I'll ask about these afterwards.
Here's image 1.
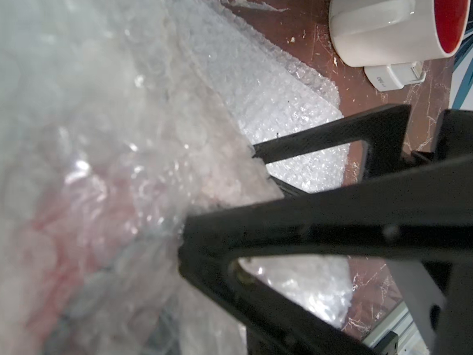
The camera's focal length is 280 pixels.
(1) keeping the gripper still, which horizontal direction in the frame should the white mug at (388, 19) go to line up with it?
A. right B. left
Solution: B
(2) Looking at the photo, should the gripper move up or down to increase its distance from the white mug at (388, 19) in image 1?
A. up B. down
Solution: B
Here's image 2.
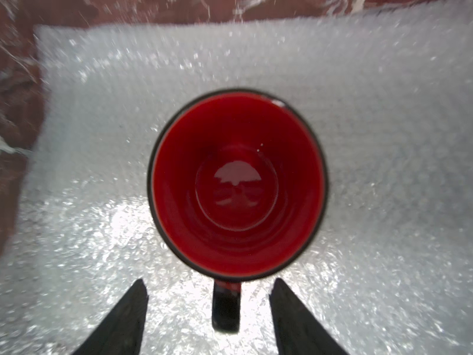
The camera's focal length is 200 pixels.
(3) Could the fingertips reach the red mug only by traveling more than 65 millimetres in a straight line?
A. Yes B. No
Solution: A
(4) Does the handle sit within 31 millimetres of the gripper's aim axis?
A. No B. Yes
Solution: B
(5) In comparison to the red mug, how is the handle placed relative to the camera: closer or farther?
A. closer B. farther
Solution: A
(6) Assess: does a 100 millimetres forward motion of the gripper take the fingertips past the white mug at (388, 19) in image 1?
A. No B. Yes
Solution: A
